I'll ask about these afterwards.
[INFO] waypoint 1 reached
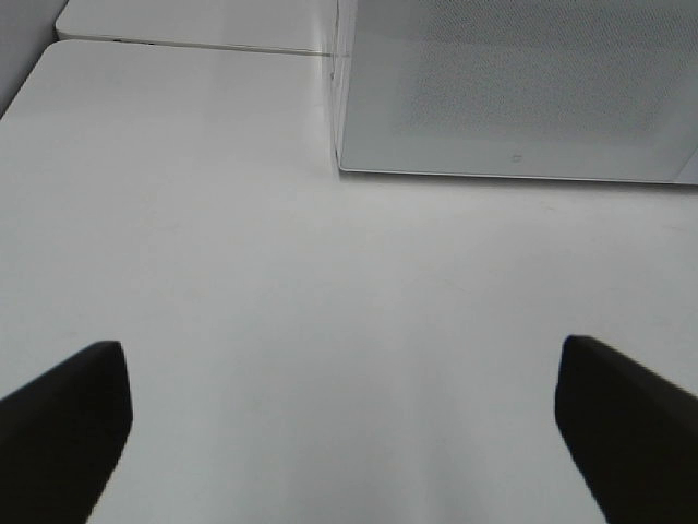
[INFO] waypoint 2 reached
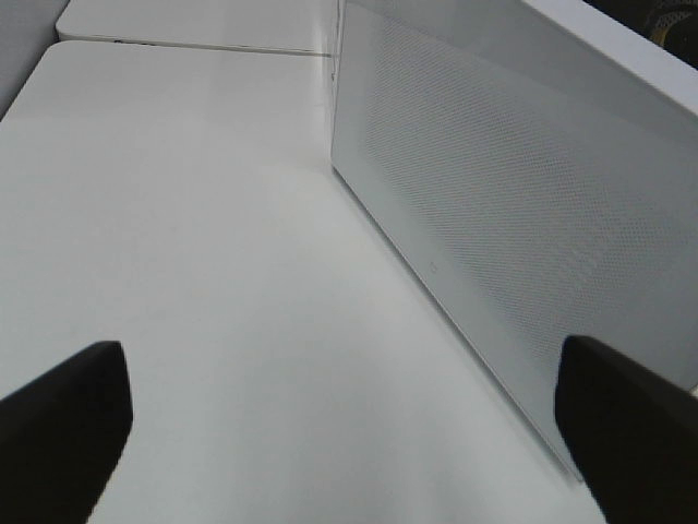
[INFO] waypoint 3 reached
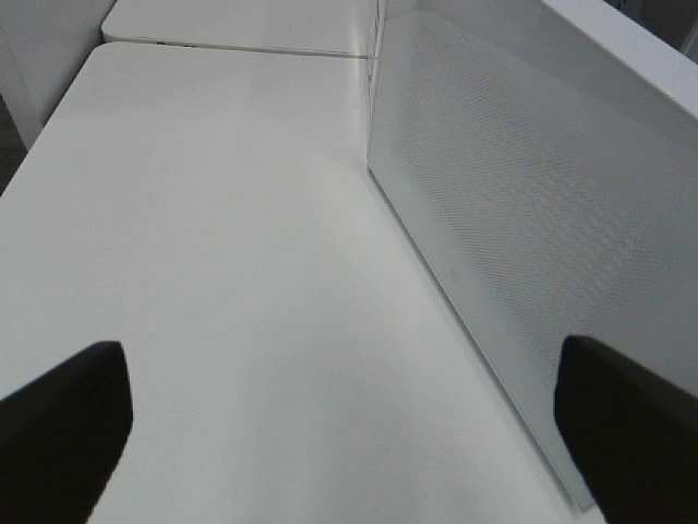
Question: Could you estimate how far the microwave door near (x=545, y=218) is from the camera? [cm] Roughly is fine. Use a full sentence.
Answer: The estimated depth of the microwave door near (x=545, y=218) from the camera is 30 cm.

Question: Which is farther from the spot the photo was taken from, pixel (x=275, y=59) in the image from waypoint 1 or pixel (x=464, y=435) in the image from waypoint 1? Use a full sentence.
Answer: Of pixel (x=275, y=59) in the image from waypoint 1 and pixel (x=464, y=435) in the image from waypoint 1, the more distant from the viewpoint is pixel (x=275, y=59) in the image from waypoint 1.

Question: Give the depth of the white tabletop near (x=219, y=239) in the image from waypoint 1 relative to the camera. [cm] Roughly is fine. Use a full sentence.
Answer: Along the camera's viewing axis, the white tabletop near (x=219, y=239) in the image from waypoint 1 is 47 cm out.

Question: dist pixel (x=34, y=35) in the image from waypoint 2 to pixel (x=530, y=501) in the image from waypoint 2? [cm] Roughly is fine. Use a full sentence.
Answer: Between pixel (x=34, y=35) in the image from waypoint 2 and pixel (x=530, y=501) in the image from waypoint 2, the distance is 69 cm.

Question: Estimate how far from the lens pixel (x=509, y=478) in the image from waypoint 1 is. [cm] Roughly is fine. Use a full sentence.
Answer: Pixel (x=509, y=478) in the image from waypoint 1 has a depth from the camera of 35 cm.

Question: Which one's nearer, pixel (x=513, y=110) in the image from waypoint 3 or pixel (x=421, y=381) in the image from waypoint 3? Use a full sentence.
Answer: Of the two, pixel (x=513, y=110) in the image from waypoint 3 and pixel (x=421, y=381) in the image from waypoint 3, the one nearest the camera is pixel (x=513, y=110) in the image from waypoint 3.

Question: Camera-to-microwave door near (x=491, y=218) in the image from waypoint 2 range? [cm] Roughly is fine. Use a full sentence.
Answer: Measured from the camera, the microwave door near (x=491, y=218) in the image from waypoint 2 is 34 cm away.

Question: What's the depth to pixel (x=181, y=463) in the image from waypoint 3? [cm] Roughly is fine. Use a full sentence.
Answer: The scene depth at pixel (x=181, y=463) in the image from waypoint 3 is 34 cm.

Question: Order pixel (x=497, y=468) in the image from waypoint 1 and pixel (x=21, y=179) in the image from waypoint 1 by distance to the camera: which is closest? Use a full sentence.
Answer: Of pixel (x=21, y=179) in the image from waypoint 1 and pixel (x=497, y=468) in the image from waypoint 1, the one nearer the lens is pixel (x=497, y=468) in the image from waypoint 1.

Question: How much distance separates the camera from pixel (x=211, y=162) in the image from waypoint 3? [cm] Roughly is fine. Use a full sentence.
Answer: The range from the camera to pixel (x=211, y=162) in the image from waypoint 3 is 54 cm.

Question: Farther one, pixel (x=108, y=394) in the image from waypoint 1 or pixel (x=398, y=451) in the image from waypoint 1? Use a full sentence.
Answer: Depth comparison of pixel (x=108, y=394) in the image from waypoint 1 and pixel (x=398, y=451) in the image from waypoint 1: the farther is pixel (x=398, y=451) in the image from waypoint 1.

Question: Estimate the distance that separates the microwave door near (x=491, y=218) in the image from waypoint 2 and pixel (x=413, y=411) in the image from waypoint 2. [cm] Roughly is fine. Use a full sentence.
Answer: Between the microwave door near (x=491, y=218) in the image from waypoint 2 and pixel (x=413, y=411) in the image from waypoint 2, the distance is 15 cm.

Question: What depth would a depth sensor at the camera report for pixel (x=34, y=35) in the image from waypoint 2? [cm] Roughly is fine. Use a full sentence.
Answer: In camera coordinates, pixel (x=34, y=35) in the image from waypoint 2 has a depth of 63 cm.

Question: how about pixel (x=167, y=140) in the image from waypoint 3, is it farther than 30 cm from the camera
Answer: Yes

